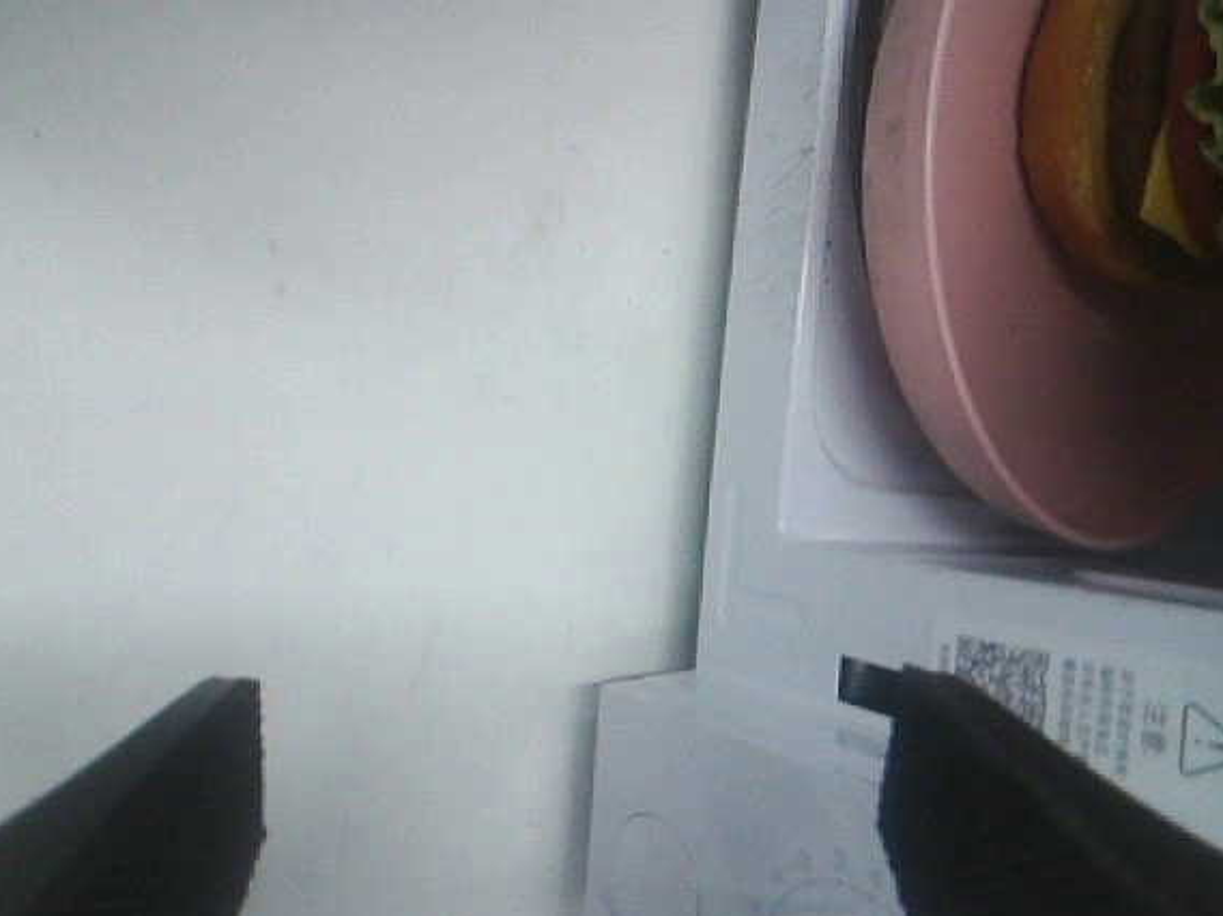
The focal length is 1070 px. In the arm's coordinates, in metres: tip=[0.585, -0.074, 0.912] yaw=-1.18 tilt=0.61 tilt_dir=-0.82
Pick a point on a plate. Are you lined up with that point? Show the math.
Plate: pixel (985, 368)
Spot straight below the gripper: (180, 512)
Gap right in the picture ≈ 0.213 m
Gap up in the picture ≈ 0.031 m
Picture right, in the arm's axes = (cos(yaw), sin(yaw)) = (cos(-1.18), sin(-1.18)) = (0.381, -0.925)
Picture up, in the arm's axes = (-sin(yaw), cos(yaw)) = (0.925, 0.381)
Move = gap right · picture right + gap up · picture up = 0.213 · (0.381, -0.925) + 0.031 · (0.925, 0.381) = (0.110, -0.185) m
Target = tip + move = (0.585, -0.074) + (0.110, -0.185) = (0.695, -0.259) m
Distance to move = √(0.110² + (-0.185)²) = 0.215 m
Lined up (within 0.02 m)? 0.215 ≥ 0.02, so no
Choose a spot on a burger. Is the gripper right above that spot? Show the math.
Burger: pixel (1146, 127)
Spot straight below the gripper: (180, 512)
Gap right in the picture ≈ 0.252 m
Gap up in the picture ≈ 0.100 m
Picture right, in the arm's axes = (cos(yaw), sin(yaw)) = (cos(-1.18), sin(-1.18)) = (0.381, -0.925)
Picture up, in the arm's axes = (-sin(yaw), cos(yaw)) = (0.925, 0.381)
Move = gap right · picture right + gap up · picture up = 0.252 · (0.381, -0.925) + 0.100 · (0.925, 0.381) = (0.189, -0.195) m
Target = tip + move = (0.585, -0.074) + (0.189, -0.195) = (0.774, -0.269) m
Distance to move = √(0.189² + (-0.195)²) = 0.272 m
Lined up (within 0.02 m)? 0.272 ≥ 0.02, so no
